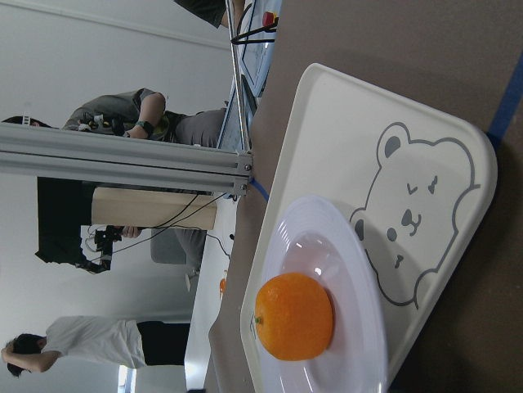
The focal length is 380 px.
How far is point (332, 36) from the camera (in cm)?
37.6
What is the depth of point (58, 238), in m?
1.199
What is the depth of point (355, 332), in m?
0.278
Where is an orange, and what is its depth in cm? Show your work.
Pixel: (292, 309)
Edges: (294, 273), (294, 359)
Span in pixels = 359 - 273 = 86 px
Physical span ≈ 7.0 cm
Depth = focal length × physical span / span in pixels = 380 × 7.0 / 86 = 30.9 cm
